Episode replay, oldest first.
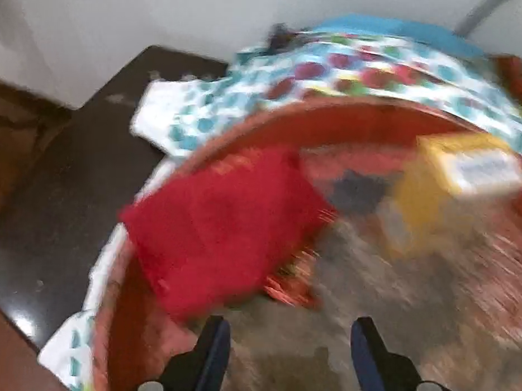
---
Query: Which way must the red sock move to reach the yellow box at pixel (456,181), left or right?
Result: right
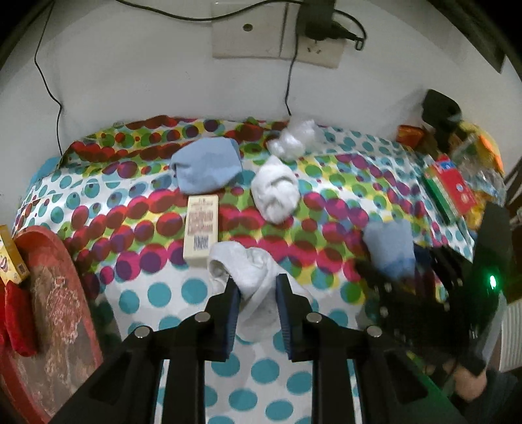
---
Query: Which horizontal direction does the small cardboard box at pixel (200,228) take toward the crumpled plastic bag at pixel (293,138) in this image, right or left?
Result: right
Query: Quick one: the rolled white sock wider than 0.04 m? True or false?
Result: true
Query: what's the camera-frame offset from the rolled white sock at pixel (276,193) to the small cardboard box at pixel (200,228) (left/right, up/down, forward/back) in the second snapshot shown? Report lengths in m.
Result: left by 0.065 m, down by 0.032 m, back by 0.020 m
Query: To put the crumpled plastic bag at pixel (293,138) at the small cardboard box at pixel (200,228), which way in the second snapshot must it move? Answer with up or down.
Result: down
